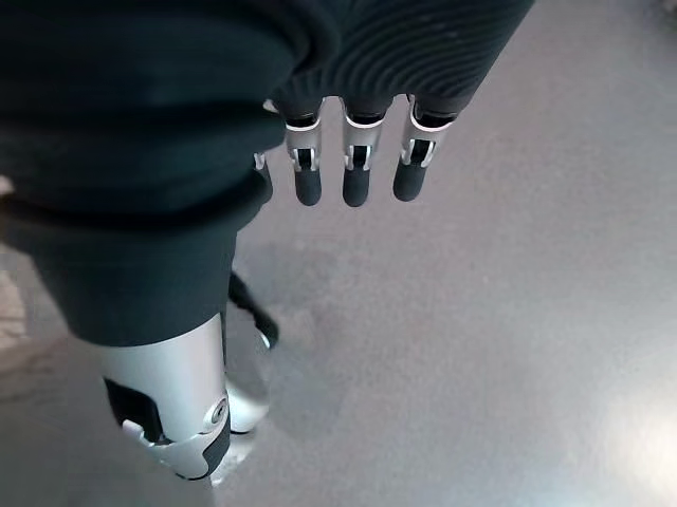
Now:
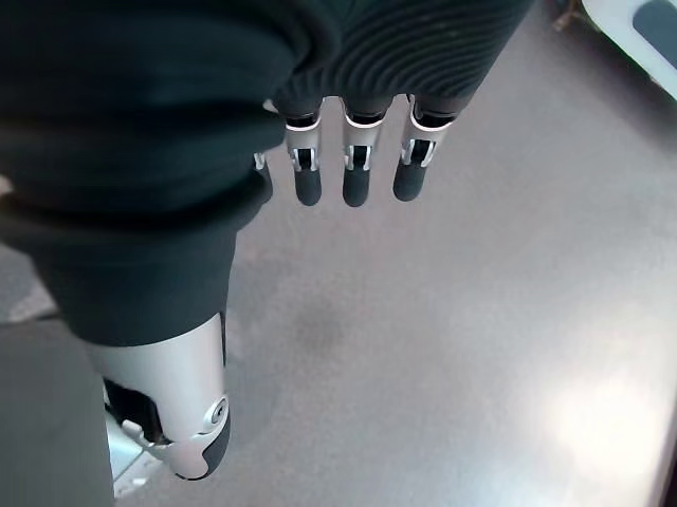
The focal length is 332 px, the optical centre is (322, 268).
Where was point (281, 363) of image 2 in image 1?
[345, 375]
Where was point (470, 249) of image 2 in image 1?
[558, 265]
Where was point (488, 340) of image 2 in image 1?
[575, 368]
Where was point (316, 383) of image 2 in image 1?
[380, 399]
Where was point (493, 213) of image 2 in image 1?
[587, 225]
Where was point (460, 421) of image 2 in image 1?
[538, 454]
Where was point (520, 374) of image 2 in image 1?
[612, 408]
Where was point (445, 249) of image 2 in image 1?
[529, 264]
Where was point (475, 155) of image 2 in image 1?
[568, 159]
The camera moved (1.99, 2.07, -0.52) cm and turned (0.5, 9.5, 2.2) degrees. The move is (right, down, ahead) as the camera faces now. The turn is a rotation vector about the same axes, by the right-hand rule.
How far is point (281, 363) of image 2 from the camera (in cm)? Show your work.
Same point in image 1: (345, 375)
Lens distortion: small
Without the rotation = (345, 375) rotated by (-0.5, -9.5, -2.2) degrees = (294, 378)
Parallax in y = 378 − 363 = 15 px
Pixels from centre = 378 − 268 = 110 px
Depth = (focal length × move down − pixels from centre × move ahead) / parallax = (332 × 2.07 − 110 × (-0.52)) / 15 = (687.24 − (-57.2)) / 15 = 744.44 / 15 = 49.6 cm
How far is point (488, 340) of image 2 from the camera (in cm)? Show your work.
Same point in image 1: (575, 368)
Lens distortion: small
Without the rotation = (575, 368) rotated by (-0.5, -9.5, -2.2) degrees = (501, 353)
Parallax in x = 501 − 488 = 13 px
Pixels from centre = 501 − 322 = 179 px
Depth = (focal length × move right − pixels from centre × move ahead) / parallax = (332 × 1.99 − 179 × (-0.52)) / 13 = (660.68 − (-93.08)) / 13 = 753.76 / 13 = 58.0 cm
